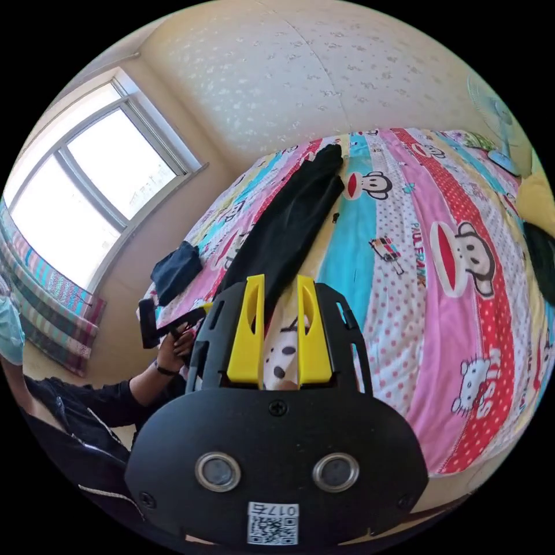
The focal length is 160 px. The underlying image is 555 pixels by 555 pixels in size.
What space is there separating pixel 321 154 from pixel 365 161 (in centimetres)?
18.7

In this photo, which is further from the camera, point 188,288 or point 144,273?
point 144,273

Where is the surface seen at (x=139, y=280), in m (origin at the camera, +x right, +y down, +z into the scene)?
(-1.007, -0.025, 0.938)

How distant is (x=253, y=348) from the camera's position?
70mm

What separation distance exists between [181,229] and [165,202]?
0.876 ft

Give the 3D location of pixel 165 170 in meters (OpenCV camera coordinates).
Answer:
(-1.039, -1.052, 1.076)

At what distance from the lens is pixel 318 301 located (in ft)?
0.309

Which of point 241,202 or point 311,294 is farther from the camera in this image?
point 241,202

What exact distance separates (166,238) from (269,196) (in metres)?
0.944

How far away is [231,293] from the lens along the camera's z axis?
9.9cm

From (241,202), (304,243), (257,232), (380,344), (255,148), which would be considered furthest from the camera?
(255,148)

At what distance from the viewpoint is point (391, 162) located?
427mm

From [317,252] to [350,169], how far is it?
438 millimetres

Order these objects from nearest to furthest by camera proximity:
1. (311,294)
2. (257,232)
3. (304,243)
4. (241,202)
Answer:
(311,294) < (304,243) < (257,232) < (241,202)

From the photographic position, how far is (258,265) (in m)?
0.388

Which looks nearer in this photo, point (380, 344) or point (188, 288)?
point (380, 344)

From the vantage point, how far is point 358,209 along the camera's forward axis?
361 millimetres

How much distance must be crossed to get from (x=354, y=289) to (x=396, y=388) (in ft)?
0.550

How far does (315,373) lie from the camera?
6.0 cm

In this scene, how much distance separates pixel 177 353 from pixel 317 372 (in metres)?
0.357

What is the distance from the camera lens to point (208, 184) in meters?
1.267

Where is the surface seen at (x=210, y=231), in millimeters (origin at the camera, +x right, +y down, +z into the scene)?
(-326, -252, 727)

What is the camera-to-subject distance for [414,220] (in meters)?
0.274
